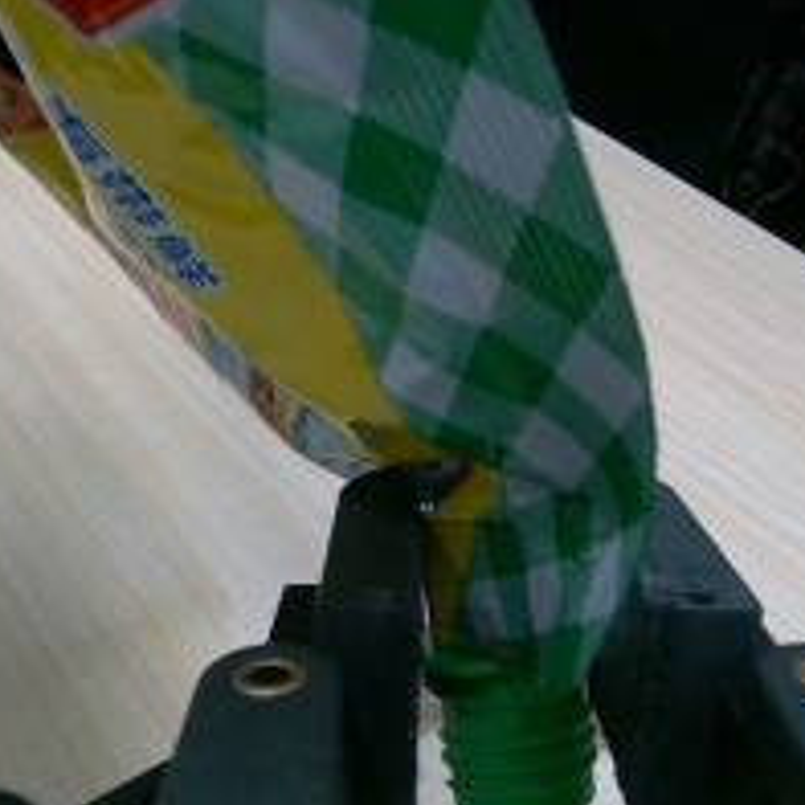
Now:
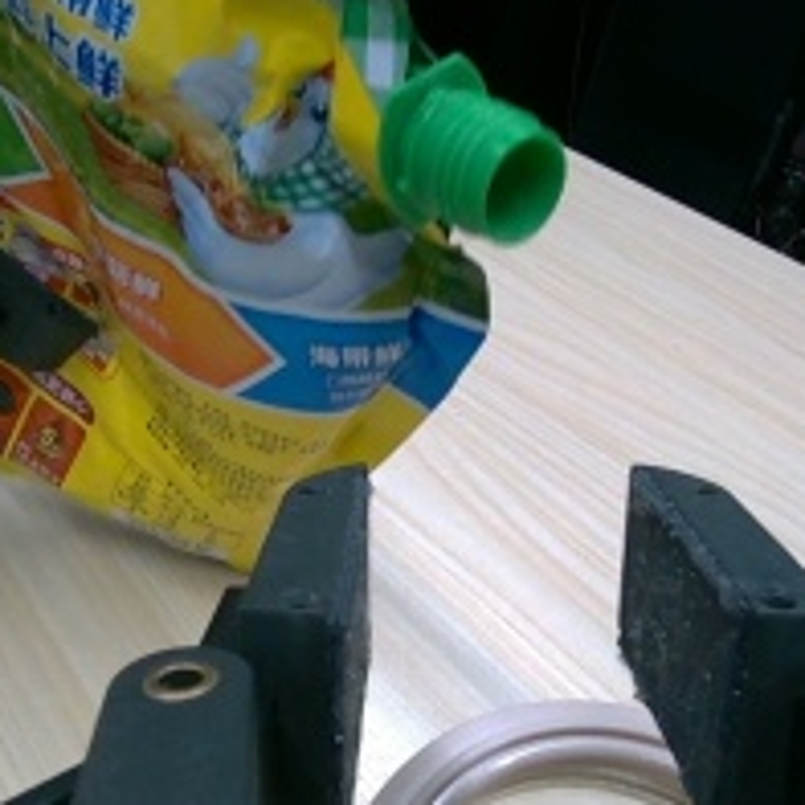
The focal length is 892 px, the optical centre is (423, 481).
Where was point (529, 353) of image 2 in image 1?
hidden
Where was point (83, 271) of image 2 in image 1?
moved
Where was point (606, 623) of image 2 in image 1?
hidden
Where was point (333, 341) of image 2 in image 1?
moved
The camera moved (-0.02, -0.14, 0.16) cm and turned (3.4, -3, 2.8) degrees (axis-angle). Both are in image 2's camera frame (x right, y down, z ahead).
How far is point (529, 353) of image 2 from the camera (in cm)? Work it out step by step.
Same point in image 1: hidden, so can't triangulate
Depth ≈ 41.3 cm
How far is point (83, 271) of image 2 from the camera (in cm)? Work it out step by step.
Same point in image 1: it moved, so can't triangulate
Depth ≈ 20.8 cm
